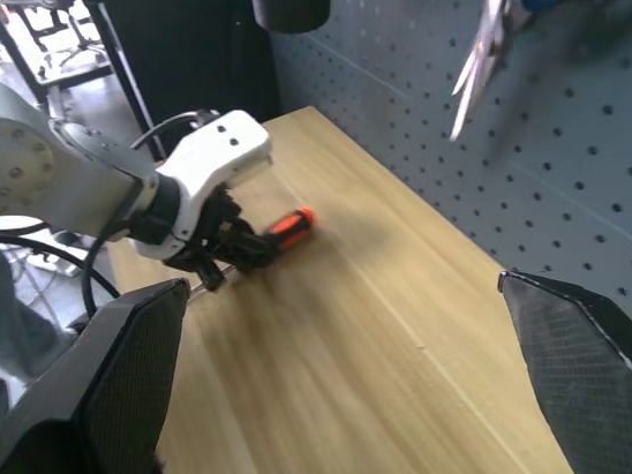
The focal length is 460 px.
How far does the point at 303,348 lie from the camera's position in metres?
0.334

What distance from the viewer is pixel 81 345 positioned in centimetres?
7.1

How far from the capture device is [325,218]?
436 millimetres

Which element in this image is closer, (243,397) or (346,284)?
(243,397)

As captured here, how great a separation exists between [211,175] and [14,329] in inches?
38.47

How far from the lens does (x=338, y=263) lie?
39.1 centimetres

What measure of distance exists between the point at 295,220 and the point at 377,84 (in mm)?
152

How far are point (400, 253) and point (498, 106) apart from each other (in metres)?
0.142

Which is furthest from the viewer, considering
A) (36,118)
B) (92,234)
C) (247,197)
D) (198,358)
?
(247,197)

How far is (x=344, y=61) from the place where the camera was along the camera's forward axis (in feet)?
1.574

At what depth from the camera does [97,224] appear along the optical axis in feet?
0.900

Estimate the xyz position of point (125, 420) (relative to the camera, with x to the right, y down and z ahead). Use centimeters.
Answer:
(-3.0, 2.9, 6.9)

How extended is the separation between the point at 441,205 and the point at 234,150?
20.2 centimetres

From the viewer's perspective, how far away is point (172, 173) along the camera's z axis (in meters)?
0.310

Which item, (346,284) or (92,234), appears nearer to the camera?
(92,234)

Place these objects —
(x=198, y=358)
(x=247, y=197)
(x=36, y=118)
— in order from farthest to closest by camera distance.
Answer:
(x=247, y=197), (x=198, y=358), (x=36, y=118)

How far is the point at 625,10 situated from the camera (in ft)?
0.696

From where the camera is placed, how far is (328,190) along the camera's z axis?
18.43 inches

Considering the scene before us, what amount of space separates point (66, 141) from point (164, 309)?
0.646 feet

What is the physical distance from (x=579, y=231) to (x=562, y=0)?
0.137 meters

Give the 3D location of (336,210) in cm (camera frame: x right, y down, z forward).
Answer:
(1.9, -2.6, 44.3)

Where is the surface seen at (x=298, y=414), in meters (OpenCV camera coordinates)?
(-0.012, 0.118, 0.298)

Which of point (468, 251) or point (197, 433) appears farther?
point (468, 251)
